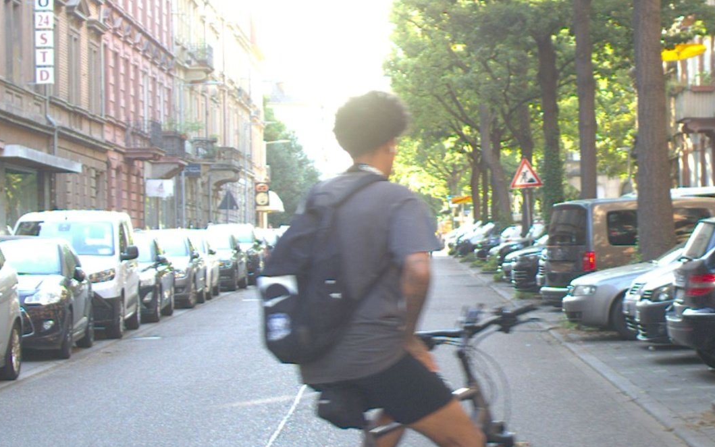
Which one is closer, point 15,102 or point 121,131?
point 15,102

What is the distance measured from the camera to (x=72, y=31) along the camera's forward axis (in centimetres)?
5814

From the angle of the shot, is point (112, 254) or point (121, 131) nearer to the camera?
point (112, 254)

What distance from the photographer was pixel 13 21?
53.1 metres

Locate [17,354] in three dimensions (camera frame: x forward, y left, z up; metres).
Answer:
(23.75, 3.50, -1.33)

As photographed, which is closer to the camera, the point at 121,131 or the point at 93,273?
the point at 93,273

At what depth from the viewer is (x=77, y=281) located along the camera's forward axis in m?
27.7

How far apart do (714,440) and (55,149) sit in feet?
127

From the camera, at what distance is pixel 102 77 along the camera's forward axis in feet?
221

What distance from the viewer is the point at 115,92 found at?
71238 mm

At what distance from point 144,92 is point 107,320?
158 ft

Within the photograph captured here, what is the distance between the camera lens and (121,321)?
32297 millimetres

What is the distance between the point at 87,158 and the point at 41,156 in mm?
3771

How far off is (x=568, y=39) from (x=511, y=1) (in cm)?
201

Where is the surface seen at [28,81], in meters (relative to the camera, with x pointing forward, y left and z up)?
(54.87, 7.80, 3.34)

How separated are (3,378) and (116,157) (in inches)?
1810

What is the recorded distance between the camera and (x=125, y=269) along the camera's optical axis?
106 feet

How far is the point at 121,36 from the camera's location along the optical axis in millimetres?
72008

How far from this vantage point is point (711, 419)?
1739 centimetres

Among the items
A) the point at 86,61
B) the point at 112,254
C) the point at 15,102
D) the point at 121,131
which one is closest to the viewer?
the point at 112,254

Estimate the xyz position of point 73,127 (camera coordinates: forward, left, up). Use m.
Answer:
(60.62, 7.45, 2.50)

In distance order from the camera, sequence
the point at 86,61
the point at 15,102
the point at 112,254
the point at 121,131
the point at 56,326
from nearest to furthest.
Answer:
the point at 56,326 → the point at 112,254 → the point at 15,102 → the point at 86,61 → the point at 121,131

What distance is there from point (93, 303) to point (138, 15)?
1908 inches
